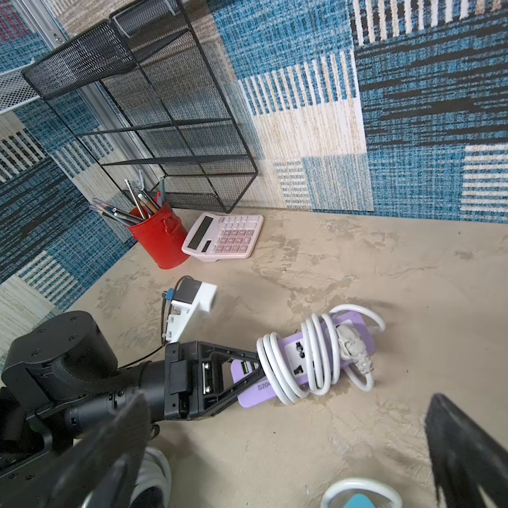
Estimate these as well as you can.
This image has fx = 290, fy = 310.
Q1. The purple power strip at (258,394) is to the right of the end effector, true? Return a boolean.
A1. false

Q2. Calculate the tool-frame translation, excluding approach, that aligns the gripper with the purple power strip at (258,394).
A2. 3.4 centimetres left / 17.1 centimetres down

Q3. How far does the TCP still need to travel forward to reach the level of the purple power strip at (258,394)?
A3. 14.4 centimetres

